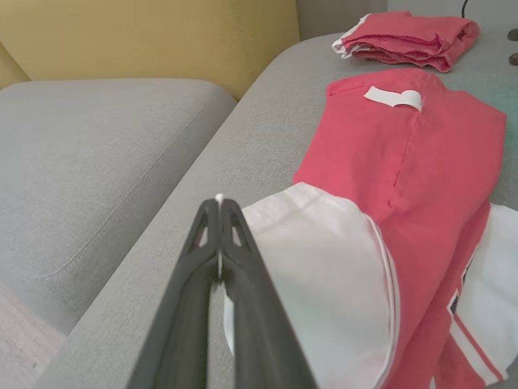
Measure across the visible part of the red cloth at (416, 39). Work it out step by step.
Real span ≈ 16.1 cm
Endpoints: (351, 29), (469, 47)
Apparent span = √((469 − 351)² + (47 − 29)²) = 119 px
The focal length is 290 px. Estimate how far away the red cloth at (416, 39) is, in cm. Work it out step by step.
Depth = focal length × real span / apparent span = 290 × 16.1 / 119 = 39.2 cm
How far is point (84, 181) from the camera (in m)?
0.511
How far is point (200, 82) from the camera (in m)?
0.670
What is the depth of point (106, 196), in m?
0.485
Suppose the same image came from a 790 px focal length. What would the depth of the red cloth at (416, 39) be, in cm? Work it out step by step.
Depth = focal length × real span / apparent span = 790 × 16.1 / 119 = 106.9 cm
